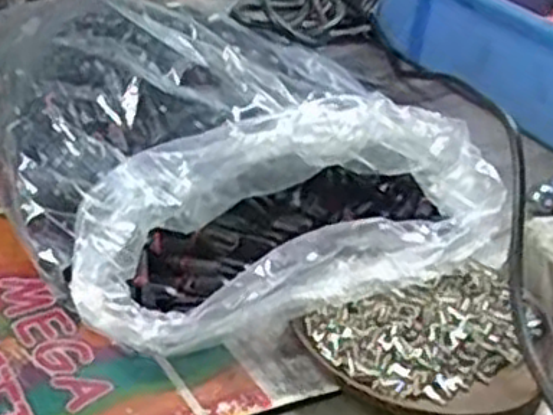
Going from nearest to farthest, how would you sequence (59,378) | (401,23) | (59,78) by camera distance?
(59,378)
(59,78)
(401,23)

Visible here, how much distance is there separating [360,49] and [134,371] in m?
0.395

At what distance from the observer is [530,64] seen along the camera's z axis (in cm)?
58.7

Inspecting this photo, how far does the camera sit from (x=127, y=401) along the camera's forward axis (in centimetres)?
36.3

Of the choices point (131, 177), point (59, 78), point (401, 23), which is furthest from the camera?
point (401, 23)

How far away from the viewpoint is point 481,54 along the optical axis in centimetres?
61.3

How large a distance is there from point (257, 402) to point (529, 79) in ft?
1.055

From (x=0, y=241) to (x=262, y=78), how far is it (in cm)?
16.7

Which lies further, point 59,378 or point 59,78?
point 59,78

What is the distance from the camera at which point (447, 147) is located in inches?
18.58

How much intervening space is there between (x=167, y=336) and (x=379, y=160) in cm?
17.5

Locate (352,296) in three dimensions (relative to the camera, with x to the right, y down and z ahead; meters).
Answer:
(0.033, 0.039, 0.410)

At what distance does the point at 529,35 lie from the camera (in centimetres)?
57.7

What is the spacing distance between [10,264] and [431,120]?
0.225 meters

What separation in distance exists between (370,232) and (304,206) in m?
0.063

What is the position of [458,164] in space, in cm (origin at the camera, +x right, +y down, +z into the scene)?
(9.1, -2.2, 46.8)

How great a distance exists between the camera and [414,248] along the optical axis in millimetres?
430

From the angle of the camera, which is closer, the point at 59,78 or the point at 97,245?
the point at 97,245

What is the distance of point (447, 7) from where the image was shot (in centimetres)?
62.6

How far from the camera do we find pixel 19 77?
464 mm

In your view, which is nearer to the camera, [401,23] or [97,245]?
[97,245]

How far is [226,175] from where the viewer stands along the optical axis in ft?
1.476

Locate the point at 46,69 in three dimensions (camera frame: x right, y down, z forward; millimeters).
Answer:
(-121, -73, 467)
